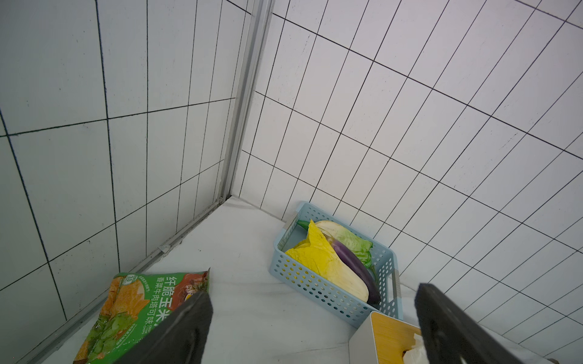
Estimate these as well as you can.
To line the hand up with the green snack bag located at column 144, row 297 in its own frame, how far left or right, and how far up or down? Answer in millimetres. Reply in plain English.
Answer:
The alignment correction needed for the green snack bag located at column 144, row 297 in the gripper's frame is 242 millimetres to the left and 202 millimetres down.
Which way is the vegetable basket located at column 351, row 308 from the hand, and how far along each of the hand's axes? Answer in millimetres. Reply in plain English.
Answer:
Approximately 101 millimetres to the right, 318 millimetres down and 203 millimetres forward.
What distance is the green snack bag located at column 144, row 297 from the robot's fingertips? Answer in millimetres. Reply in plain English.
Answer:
346 millimetres from the fingertips.
